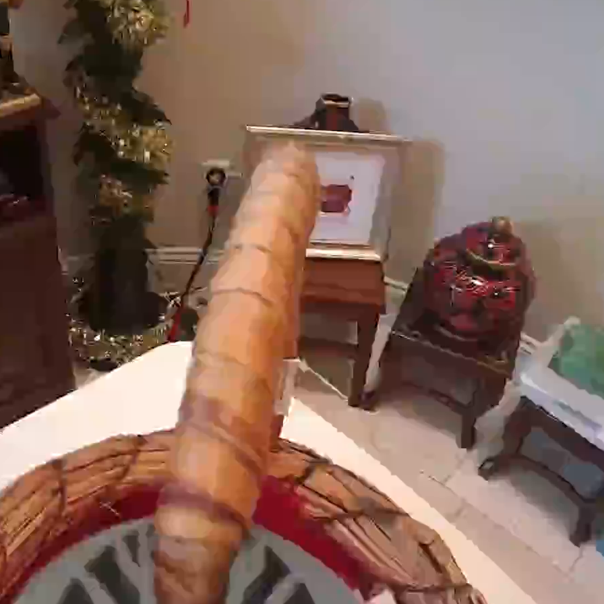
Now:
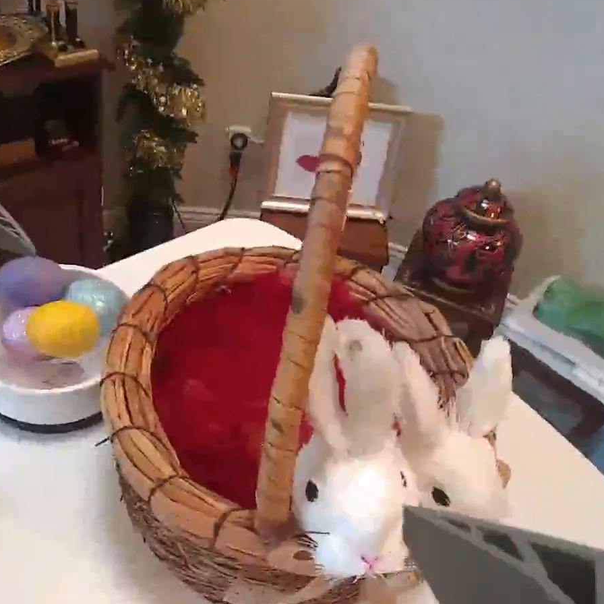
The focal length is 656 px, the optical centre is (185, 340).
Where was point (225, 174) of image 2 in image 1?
[203, 214]
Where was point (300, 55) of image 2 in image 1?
[278, 82]
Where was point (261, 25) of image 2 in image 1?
[233, 50]
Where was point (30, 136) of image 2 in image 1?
out of view
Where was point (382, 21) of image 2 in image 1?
[369, 39]
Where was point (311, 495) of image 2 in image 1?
out of view
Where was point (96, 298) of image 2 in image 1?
out of view
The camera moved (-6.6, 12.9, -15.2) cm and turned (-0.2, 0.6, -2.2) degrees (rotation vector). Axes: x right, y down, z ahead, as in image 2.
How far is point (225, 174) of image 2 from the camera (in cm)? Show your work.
Match in image 1: (203, 214)
Lens distortion: small
Corrected for the turn = (203, 214) rotated by (0.2, -0.6, 2.2) degrees = (201, 212)
Shift in y = 212 - 174 = 38 px
Pixels from centre = 212 - 340 = -128 px
Depth = (focal length × move down - pixels from centre × move ahead) / shift = (656 × 12.9 - (-128) × (-15.2)) / 38 = (8462.4 - 1945.6) / 38 = 6516.8 / 38 = 171.5 cm
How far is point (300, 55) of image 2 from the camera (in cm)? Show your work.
Match in image 1: (278, 82)
Lens distortion: too large to triangulate
Depth ≈ 151.0 cm
